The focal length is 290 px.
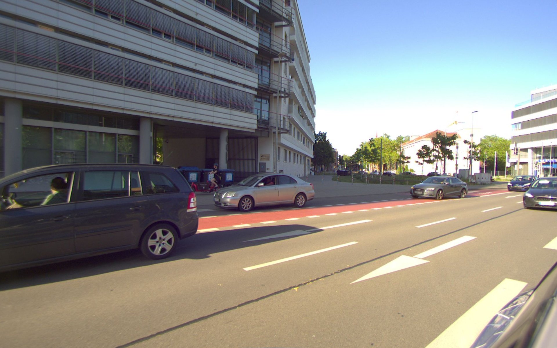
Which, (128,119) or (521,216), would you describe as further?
(128,119)

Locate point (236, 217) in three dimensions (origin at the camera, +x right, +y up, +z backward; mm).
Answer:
(-1263, -1479, -9495)

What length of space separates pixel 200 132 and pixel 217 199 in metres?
15.3

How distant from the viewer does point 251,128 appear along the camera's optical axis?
23333mm

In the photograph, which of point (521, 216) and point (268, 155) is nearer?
point (521, 216)

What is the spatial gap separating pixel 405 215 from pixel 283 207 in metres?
4.70

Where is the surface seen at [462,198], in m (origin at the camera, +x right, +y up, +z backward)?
(11.24, -1.60, -17.25)

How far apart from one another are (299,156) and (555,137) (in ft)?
228

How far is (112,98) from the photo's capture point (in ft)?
51.1

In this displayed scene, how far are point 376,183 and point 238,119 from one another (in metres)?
16.4

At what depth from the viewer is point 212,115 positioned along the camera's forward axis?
2036cm

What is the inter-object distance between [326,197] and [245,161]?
40.2 ft

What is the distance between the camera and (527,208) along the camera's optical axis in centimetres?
1279

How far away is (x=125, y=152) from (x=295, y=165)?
2650 centimetres

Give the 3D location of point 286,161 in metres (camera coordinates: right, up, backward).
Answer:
(1.33, 1.08, -33.73)

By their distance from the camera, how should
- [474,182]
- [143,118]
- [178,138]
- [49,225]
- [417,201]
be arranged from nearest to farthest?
[49,225] < [417,201] < [143,118] < [178,138] < [474,182]

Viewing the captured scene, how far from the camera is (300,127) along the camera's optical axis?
131 ft

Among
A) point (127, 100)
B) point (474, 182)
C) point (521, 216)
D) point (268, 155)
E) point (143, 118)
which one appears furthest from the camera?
point (474, 182)

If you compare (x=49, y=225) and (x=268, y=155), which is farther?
(x=268, y=155)

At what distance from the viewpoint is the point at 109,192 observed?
19.0 feet

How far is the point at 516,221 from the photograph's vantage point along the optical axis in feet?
29.9

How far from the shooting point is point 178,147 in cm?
3039

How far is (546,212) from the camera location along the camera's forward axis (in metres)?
11.4
